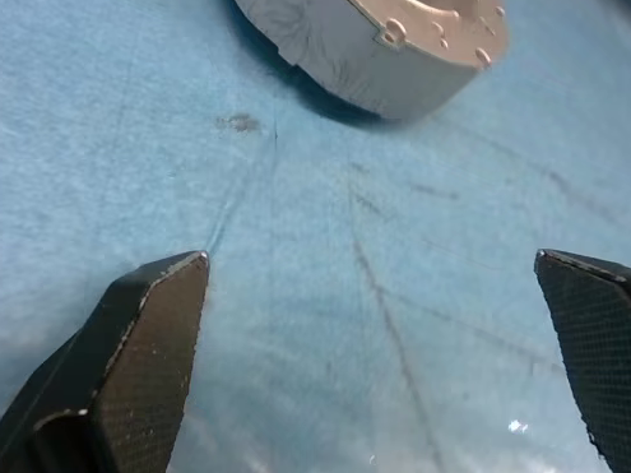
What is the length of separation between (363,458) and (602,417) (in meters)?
0.066

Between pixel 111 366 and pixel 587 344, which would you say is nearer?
pixel 111 366

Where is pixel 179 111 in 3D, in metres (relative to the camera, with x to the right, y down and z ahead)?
(-0.039, -0.036, 0.144)

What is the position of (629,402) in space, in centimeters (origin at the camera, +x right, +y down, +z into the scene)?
(4.7, 2.5, 7.4)

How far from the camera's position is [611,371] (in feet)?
0.261

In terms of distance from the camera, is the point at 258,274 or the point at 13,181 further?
the point at 258,274

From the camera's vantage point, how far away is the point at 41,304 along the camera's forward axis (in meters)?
0.110

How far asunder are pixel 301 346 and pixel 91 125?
79mm

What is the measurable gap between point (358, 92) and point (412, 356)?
8.3 cm

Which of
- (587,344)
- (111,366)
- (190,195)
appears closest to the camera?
(111,366)

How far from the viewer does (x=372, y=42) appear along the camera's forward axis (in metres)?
0.143

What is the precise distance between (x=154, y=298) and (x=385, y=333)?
0.283ft

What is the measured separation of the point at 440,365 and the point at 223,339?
7.0cm

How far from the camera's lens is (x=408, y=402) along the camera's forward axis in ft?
0.476

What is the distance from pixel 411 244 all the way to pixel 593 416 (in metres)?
0.088

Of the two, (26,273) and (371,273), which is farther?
(371,273)

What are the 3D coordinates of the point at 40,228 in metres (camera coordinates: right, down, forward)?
(-0.062, -0.002, 0.115)

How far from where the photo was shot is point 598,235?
0.786ft

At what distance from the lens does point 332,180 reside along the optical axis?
16.2 centimetres

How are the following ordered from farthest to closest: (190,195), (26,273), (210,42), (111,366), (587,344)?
(210,42)
(190,195)
(26,273)
(587,344)
(111,366)

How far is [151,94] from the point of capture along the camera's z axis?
0.142m

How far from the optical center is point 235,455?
11.7 centimetres

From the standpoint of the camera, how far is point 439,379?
0.504 ft
